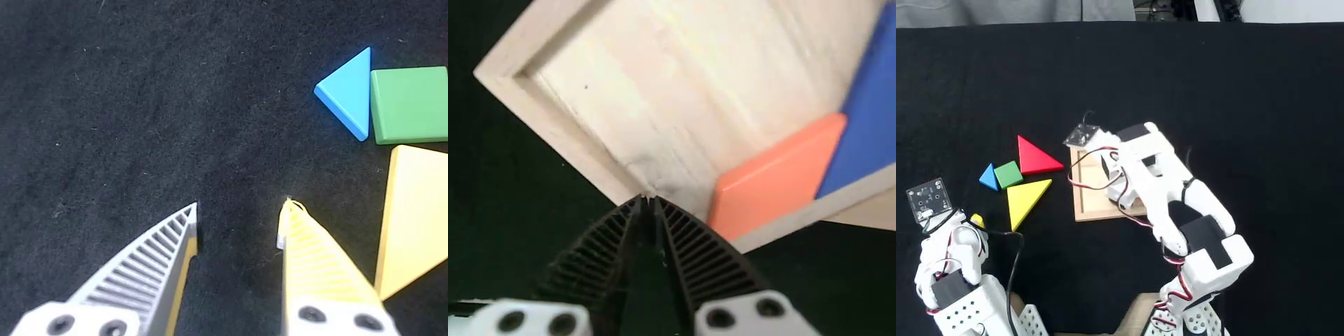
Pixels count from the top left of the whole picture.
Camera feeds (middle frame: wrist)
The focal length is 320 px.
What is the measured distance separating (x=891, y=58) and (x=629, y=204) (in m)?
0.10

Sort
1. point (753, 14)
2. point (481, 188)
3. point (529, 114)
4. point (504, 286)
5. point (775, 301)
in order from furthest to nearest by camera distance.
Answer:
1. point (504, 286)
2. point (481, 188)
3. point (529, 114)
4. point (753, 14)
5. point (775, 301)

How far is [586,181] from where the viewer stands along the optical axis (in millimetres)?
138

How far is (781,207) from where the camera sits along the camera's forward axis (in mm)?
131

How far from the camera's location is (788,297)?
0.551 ft

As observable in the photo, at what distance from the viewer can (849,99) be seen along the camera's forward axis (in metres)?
0.11

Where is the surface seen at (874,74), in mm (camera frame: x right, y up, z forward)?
(66, 28, 101)

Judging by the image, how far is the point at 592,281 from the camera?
0.09m

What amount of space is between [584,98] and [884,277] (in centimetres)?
16.4

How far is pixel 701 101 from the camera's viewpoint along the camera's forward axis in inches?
4.57

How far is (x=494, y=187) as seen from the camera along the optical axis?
0.14m

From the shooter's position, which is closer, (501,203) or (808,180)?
(808,180)

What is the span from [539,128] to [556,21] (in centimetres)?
4.0

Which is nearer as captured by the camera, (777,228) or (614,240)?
(614,240)

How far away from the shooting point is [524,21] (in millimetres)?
105

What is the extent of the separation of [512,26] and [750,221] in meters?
0.12

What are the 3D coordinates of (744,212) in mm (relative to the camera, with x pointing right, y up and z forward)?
(32, -20, 133)
